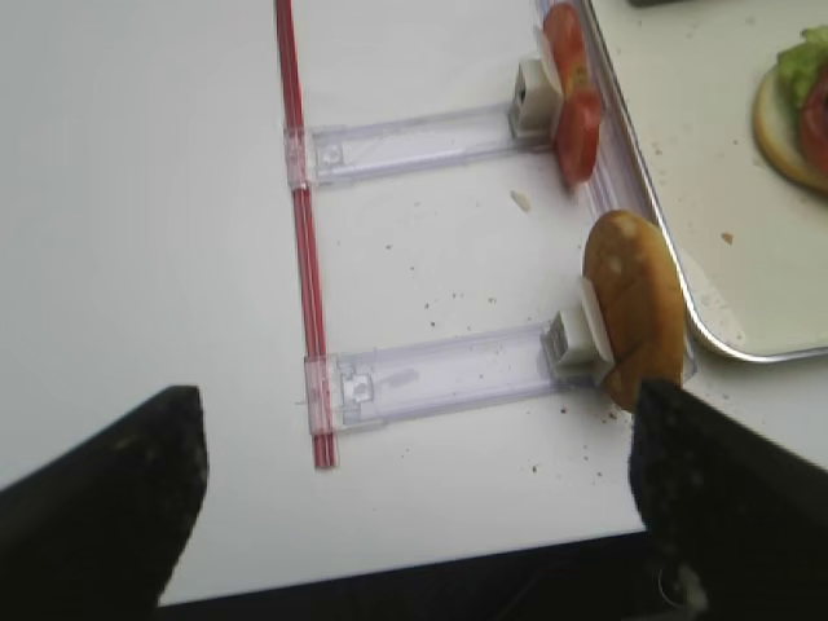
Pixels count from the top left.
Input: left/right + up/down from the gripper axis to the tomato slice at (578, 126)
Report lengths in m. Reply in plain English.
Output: In the gripper's own frame, pointing the fingers straight at the tomato slice at (578, 126) calls for a shift of 0.08 metres to the right and 0.03 metres up.
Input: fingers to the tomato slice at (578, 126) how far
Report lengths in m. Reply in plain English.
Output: Measured from the fingertips, the tomato slice at (578, 126) is 0.23 metres away.
